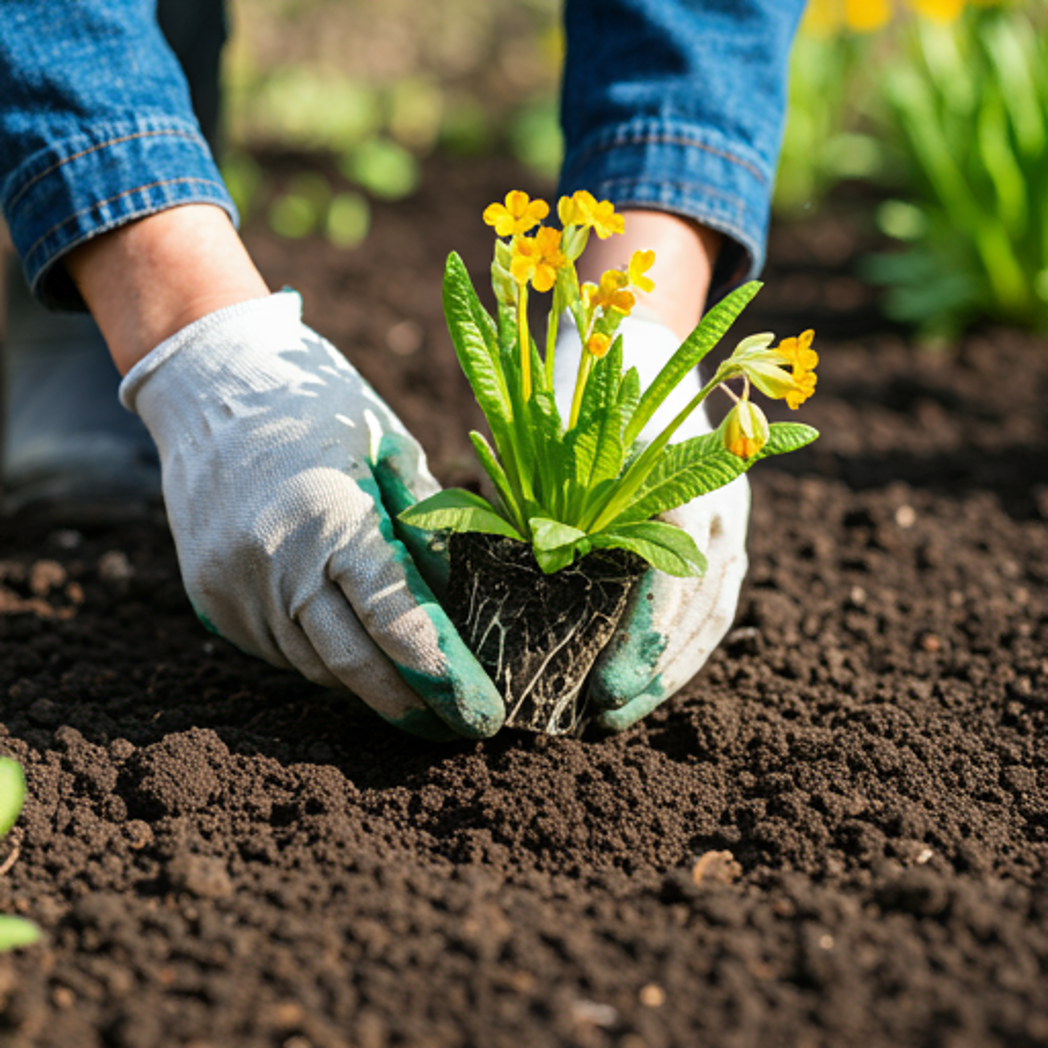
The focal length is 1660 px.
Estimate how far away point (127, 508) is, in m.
0.844
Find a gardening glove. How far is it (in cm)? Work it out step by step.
Position in the image: (306, 514)
Endpoints: (191, 326), (441, 735)
Size in pixels = sqrt((441 - 191)**2 + (735 - 326)**2) = 479 px
True size ~ 18.4 cm
Depth = focal length * true size / size in pixels = 1660 * 18.4 / 479 = 63.8 cm
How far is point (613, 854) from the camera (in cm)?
59.4
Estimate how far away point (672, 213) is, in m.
0.706
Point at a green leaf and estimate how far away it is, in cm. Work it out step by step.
Position in the image: (705, 469)
Endpoints: (610, 522), (809, 426)
Size in pixels = sqrt((809 - 610)**2 + (522 - 426)**2) = 221 px
True size ~ 7.9 cm
Depth = focal length * true size / size in pixels = 1660 * 7.9 / 221 = 59.3 cm
